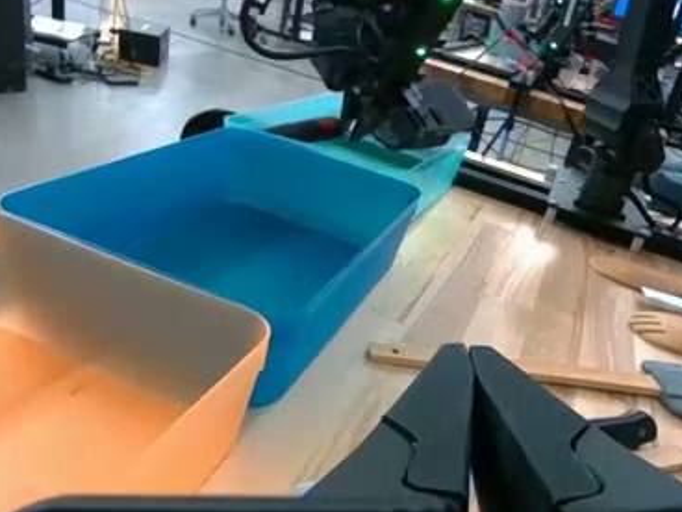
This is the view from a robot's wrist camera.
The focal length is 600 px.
Q: Distance, the surface at (154,52) to the surface at (28,325)?
A) 412.1 centimeters
B) 637.1 centimeters
A: A
Q: Note to self: check how much farther the surface at (206,271) is from the camera than the surface at (49,425).
A) 9.6 centimeters
B) 16.0 centimeters
A: B
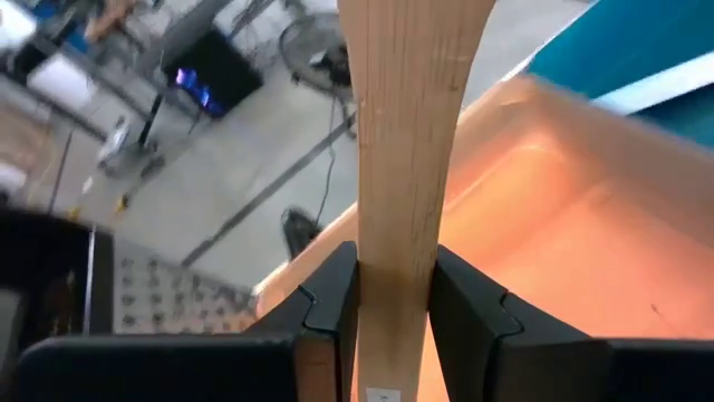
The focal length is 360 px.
Q: Distance, the surface at (21,64) to the surface at (55,46)?
A) 142.8 centimeters
B) 84.0 centimeters
C) 29.0 centimeters
D) 49.4 centimeters
A: C
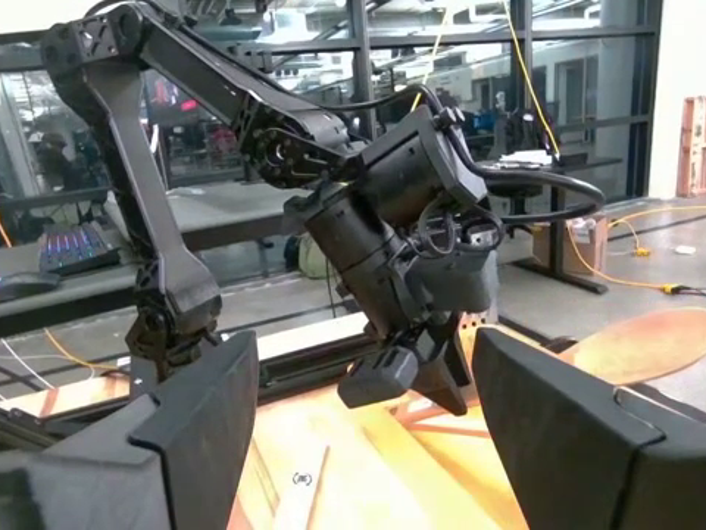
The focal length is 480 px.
Q: Distance, the surface at (658,128) to the surface at (419,53)?
A) 114.0 centimeters
B) 863.7 centimeters
C) 223.9 centimeters
D) 439.7 centimeters
A: C
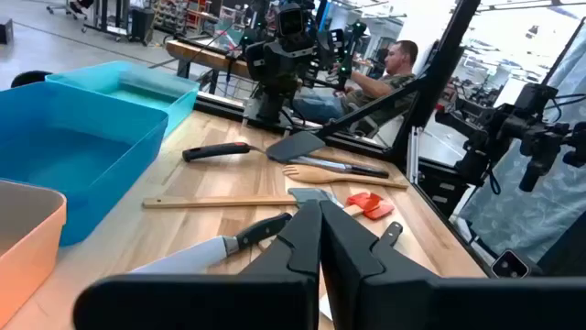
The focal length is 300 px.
Q: Distance, the surface at (26,23) to the surface at (498,115)?
A) 800.0 centimeters
B) 327.5 centimeters
C) 511.9 centimeters
A: C
